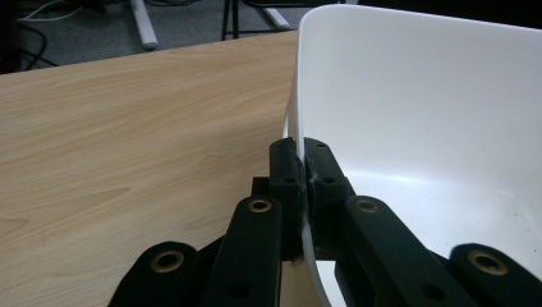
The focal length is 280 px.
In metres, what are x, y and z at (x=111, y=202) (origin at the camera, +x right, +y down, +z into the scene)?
(-0.130, 0.040, 0.226)

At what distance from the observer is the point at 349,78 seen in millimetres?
209

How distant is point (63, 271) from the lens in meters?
0.19

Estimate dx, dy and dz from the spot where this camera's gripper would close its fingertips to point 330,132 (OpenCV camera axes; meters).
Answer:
(0.040, -0.026, 0.120)

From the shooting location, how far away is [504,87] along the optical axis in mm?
210

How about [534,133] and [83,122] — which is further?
[83,122]

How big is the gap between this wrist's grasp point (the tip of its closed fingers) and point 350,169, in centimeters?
15.2

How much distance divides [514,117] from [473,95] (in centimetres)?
4.1

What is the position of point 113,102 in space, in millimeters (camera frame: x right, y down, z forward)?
(-169, -55, 296)

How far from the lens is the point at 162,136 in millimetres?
275

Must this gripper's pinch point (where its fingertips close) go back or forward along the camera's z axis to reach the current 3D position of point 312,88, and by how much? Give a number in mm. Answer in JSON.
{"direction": "forward", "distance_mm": 96}

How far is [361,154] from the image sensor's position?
24.7 cm

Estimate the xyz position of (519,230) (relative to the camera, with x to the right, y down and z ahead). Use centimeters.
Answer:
(20.8, 6.4, 23.1)

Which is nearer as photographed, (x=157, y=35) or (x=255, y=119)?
(x=255, y=119)

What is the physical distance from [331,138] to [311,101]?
0.04 m

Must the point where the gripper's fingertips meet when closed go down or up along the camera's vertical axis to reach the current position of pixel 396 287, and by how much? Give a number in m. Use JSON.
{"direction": "down", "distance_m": 0.016}

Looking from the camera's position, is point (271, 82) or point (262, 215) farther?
point (271, 82)

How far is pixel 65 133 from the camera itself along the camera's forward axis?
26.5 cm

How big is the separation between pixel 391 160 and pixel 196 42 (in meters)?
1.46

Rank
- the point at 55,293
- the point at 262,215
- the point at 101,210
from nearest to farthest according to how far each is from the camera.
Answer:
the point at 262,215 → the point at 55,293 → the point at 101,210

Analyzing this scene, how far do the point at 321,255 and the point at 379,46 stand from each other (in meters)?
0.17

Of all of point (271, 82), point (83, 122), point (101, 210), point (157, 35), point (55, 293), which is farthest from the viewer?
point (157, 35)

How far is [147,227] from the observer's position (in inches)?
8.53

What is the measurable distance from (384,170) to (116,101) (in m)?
0.28

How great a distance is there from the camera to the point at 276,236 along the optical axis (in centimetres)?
6.3

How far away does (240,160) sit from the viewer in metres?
0.27
